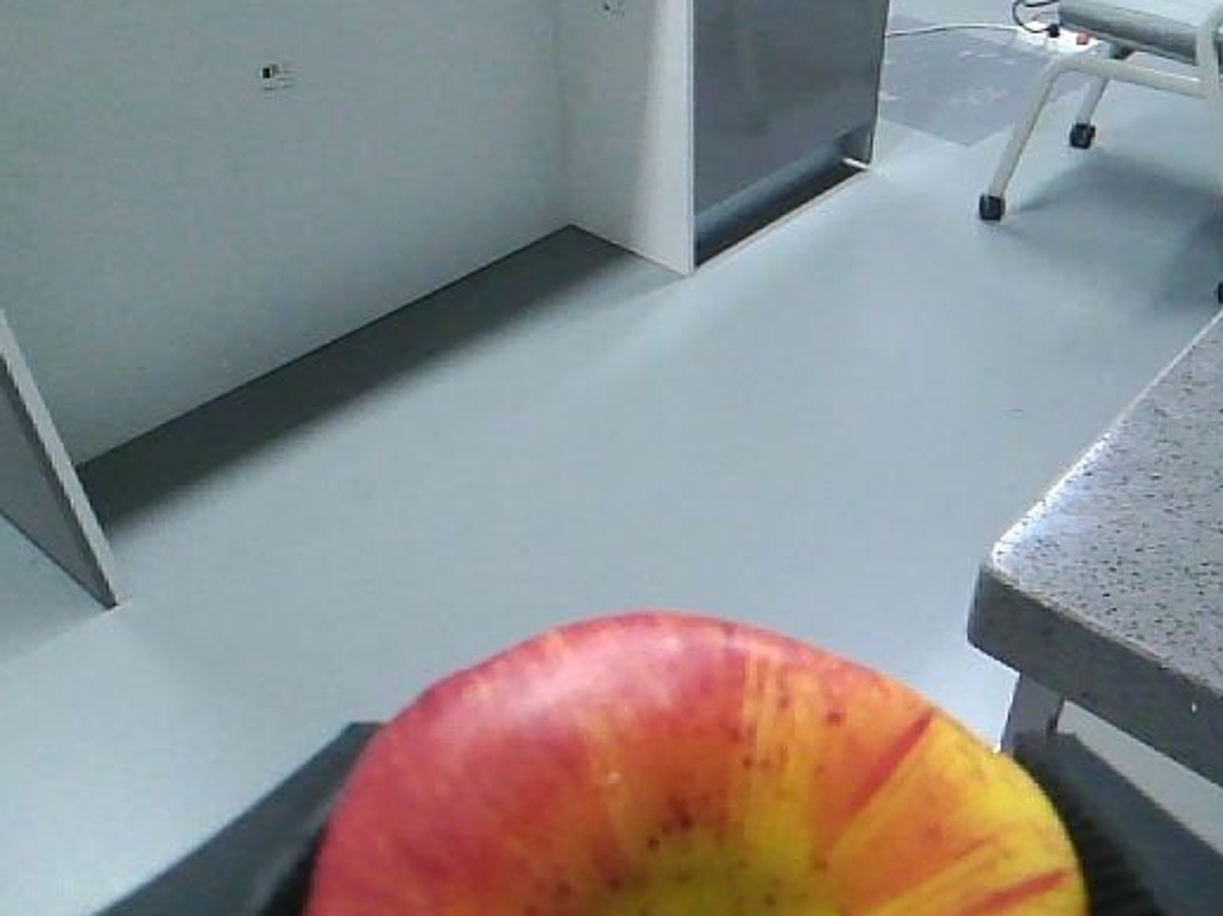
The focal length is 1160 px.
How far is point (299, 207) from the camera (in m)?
1.886
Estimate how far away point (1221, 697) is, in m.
0.377
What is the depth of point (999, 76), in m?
3.044
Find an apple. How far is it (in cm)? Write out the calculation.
Position in the image: (663, 869)
Endpoints: (318, 868), (1077, 868)
Size in pixels = 1077 - 318 = 759 px
True size ~ 5.8 cm
Distance = focal length * true size / size in pixels = 1160 * 5.8 / 759 = 8.9 cm
